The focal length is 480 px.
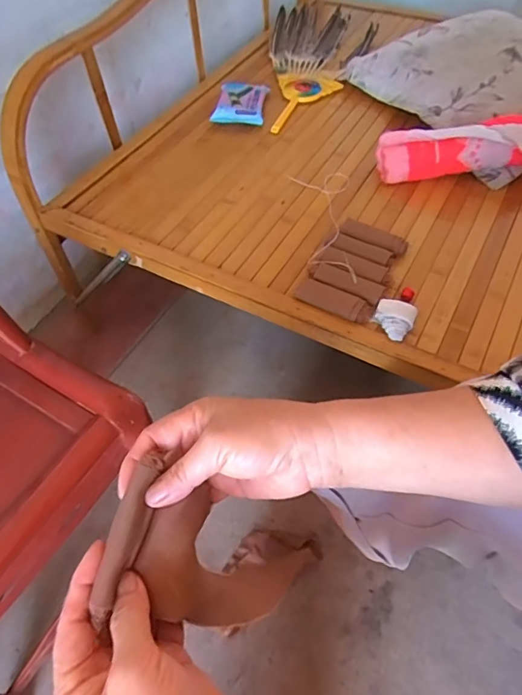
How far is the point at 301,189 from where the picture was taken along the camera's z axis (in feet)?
2.503

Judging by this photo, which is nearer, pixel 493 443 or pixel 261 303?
pixel 493 443

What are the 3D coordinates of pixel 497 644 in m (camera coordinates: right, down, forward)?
(0.327, 0.410, 0.663)

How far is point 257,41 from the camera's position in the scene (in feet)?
3.339

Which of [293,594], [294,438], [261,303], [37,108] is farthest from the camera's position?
[37,108]

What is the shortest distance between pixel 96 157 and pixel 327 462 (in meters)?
0.795

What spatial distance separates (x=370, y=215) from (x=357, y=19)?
1.985 feet

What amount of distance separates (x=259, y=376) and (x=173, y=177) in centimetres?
38.7

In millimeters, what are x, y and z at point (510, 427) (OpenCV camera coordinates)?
(150, 48, 290)

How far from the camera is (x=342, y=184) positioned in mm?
771

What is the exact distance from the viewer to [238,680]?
2.136 ft

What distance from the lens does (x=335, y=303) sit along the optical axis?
0.612m

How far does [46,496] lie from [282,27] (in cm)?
103.2

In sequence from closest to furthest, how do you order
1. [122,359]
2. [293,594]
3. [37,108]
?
[293,594], [37,108], [122,359]

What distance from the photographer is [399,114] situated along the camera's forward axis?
2.844 feet

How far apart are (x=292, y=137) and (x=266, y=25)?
424 millimetres

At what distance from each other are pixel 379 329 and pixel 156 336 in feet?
1.640

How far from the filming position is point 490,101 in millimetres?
780

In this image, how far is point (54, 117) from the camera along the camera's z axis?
2.677ft

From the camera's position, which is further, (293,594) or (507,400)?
(293,594)

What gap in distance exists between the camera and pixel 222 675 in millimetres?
656

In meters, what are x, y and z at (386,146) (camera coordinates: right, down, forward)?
(0.200, -0.322, 0.767)
